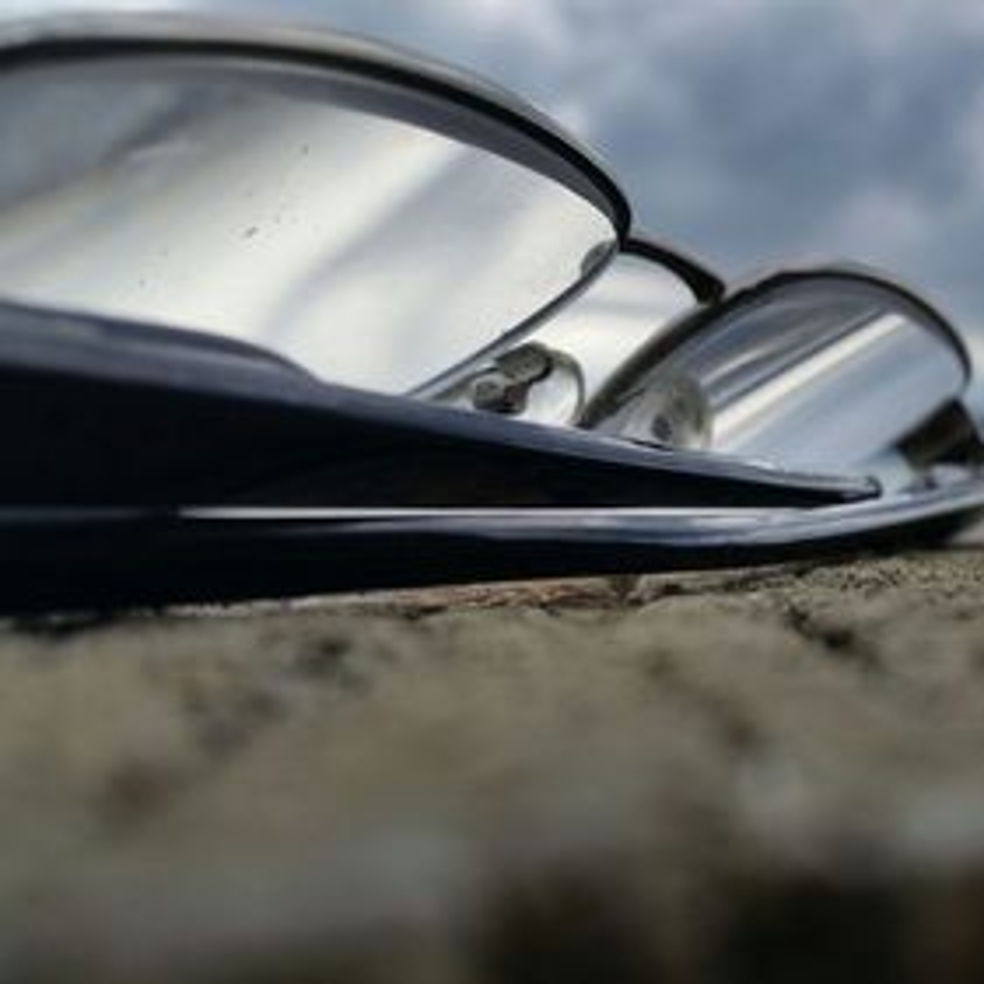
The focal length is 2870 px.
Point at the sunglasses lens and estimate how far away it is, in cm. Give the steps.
Pixel: (789, 376)
Edges: (593, 404), (961, 355)
Apparent span = sqrt((961 - 593)^2 + (404 - 355)^2) = 371 px
Actual span ≈ 4.3 cm
Depth = focal length * actual span / apparent span = 2870 * 4.3 / 371 = 33.3 cm
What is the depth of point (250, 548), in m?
0.228
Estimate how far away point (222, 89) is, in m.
0.235
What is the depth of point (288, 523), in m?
0.229
